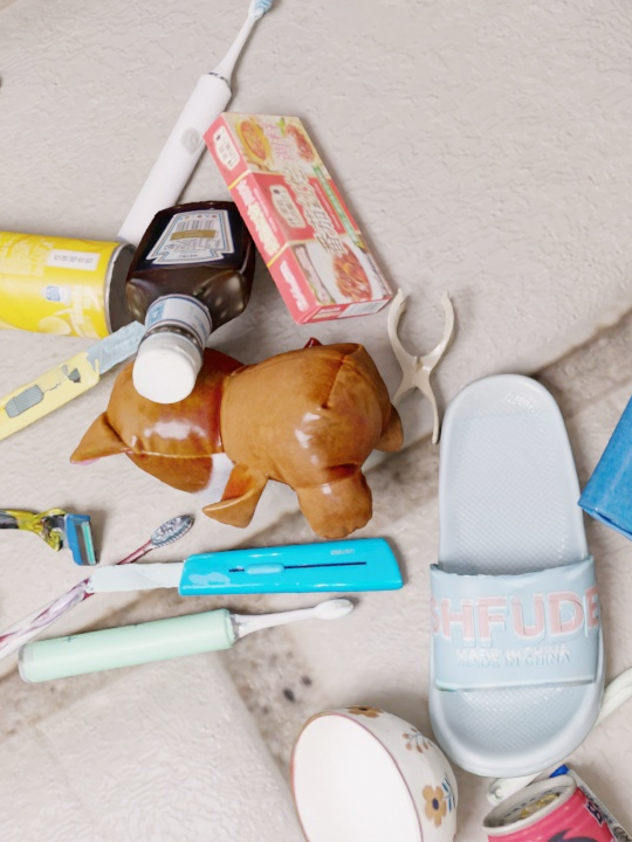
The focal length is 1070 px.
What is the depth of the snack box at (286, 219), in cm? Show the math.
Edges: (243, 114), (349, 318)
Actual size parallel to the image plane: about 15.3 cm
Apparent size = sqrt((349 - 243)^2 + (318 - 114)^2) = 230 px
Depth = focal length * actual size / apparent size = 1070 * 15.3 / 230 = 71.2 cm
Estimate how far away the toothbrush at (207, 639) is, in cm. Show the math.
Edges: (17, 664), (355, 605)
Actual size parallel to the image plane: about 22.2 cm
Apparent size = sqrt((355 - 17)^2 + (664 - 605)^2) = 343 px
Depth = focal length * actual size / apparent size = 1070 * 22.2 / 343 = 69.3 cm
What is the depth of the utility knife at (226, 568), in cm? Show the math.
Edges: (90, 574), (400, 566)
Actual size parallel to the image plane: about 20.1 cm
Apparent size = sqrt((400 - 90)^2 + (574 - 566)^2) = 310 px
Depth = focal length * actual size / apparent size = 1070 * 20.1 / 310 = 69.4 cm
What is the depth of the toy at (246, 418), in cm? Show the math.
Edges: (99, 414), (398, 450)
Actual size parallel to the image plane: about 18.9 cm
Apparent size = sqrt((398 - 99)^2 + (450 - 414)^2) = 301 px
Depth = focal length * actual size / apparent size = 1070 * 18.9 / 301 = 67.2 cm
